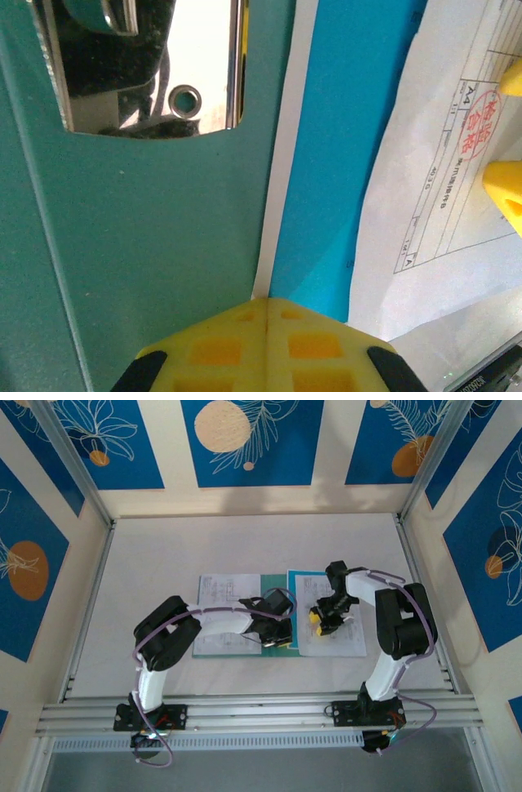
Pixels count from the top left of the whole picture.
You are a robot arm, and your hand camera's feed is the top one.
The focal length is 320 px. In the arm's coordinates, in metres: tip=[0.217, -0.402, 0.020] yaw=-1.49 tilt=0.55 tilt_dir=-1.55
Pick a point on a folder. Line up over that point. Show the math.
Folder: at (164, 230)
Going straight down, the gripper lands at: (265, 313)
Offset right in the image: about -0.024 m
Offset up in the image: about 0.038 m
Image right, in the arm's axes = (cos(yaw), sin(yaw)) = (cos(-1.49), sin(-1.49)) = (0.081, -0.997)
Image up, in the arm's axes = (-sin(yaw), cos(yaw)) = (0.997, 0.081)
Move = offset right * image right + offset up * image up = -0.024 * (0.081, -0.997) + 0.038 * (0.997, 0.081) = (0.036, 0.027) m
Target = tip + move = (0.217, -0.402) + (0.036, 0.027) = (0.253, -0.375) m
Length of the move = sqrt(0.036^2 + 0.027^2) = 0.045 m
Already lined up (within 0.02 m)? 0.045 >= 0.02, so no
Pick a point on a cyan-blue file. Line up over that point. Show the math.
Cyan-blue file: at (350, 147)
Going straight down, the gripper lands at: (265, 313)
Offset right in the image: about 0.026 m
Offset up in the image: about 0.046 m
Image right, in the arm's axes = (cos(yaw), sin(yaw)) = (cos(-1.49), sin(-1.49)) = (0.081, -0.997)
Image up, in the arm's axes = (-sin(yaw), cos(yaw)) = (0.997, 0.081)
Move = offset right * image right + offset up * image up = 0.026 * (0.081, -0.997) + 0.046 * (0.997, 0.081) = (0.048, -0.022) m
Target = tip + move = (0.217, -0.402) + (0.048, -0.022) = (0.265, -0.424) m
Length of the move = sqrt(0.048^2 + (-0.022)^2) = 0.053 m
Already lined up (within 0.02 m)? 0.053 >= 0.02, so no
